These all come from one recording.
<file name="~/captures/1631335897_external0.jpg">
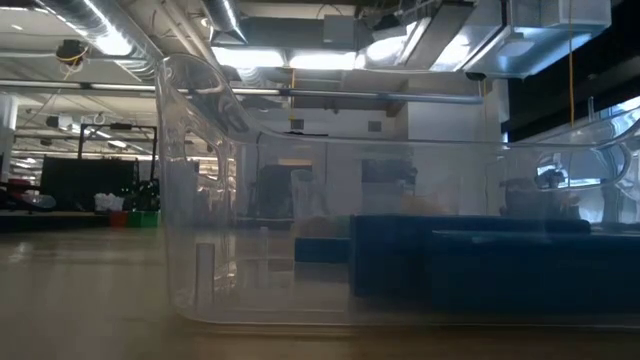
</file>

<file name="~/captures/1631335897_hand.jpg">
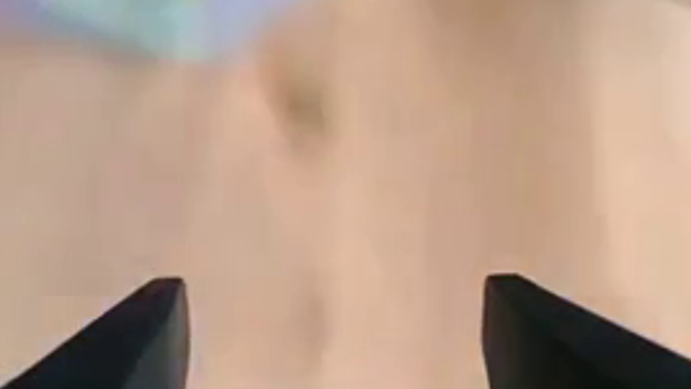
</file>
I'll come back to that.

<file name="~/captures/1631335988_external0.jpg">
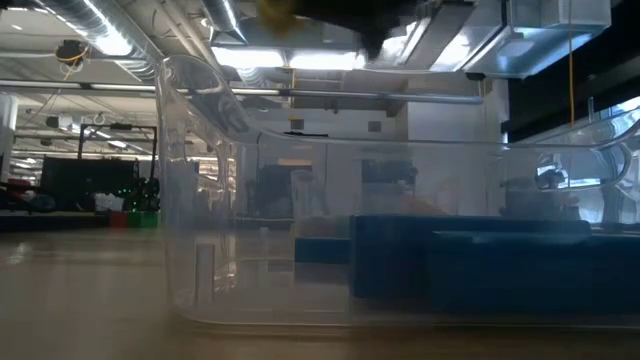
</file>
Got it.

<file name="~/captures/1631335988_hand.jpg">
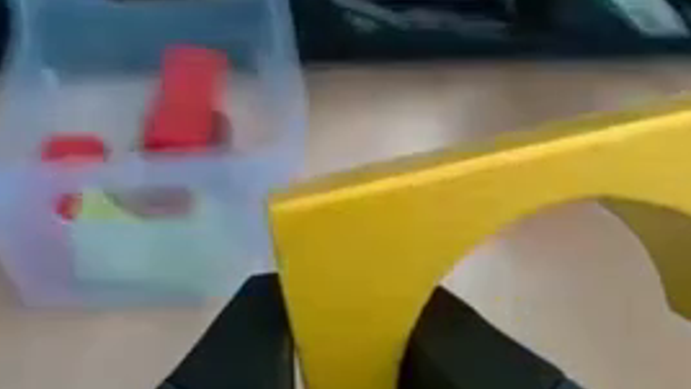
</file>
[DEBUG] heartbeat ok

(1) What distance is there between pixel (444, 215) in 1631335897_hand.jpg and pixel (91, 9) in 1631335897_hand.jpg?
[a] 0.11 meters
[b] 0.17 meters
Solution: b
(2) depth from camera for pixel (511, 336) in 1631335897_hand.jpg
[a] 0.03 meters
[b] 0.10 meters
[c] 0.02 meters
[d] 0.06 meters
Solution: b
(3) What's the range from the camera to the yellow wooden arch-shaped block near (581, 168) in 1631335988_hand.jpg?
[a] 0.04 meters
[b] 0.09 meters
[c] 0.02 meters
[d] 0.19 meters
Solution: b
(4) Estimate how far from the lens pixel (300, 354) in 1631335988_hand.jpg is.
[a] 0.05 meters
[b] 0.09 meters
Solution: b
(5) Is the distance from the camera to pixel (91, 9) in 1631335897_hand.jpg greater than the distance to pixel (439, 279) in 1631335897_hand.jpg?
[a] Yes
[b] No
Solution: b
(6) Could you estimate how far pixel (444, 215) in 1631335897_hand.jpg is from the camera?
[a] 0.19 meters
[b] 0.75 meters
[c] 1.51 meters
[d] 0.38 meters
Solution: d
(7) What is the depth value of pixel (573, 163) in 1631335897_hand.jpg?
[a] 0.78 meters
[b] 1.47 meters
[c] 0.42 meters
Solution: c
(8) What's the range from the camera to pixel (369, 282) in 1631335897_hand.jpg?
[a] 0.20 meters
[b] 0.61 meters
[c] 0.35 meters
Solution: c
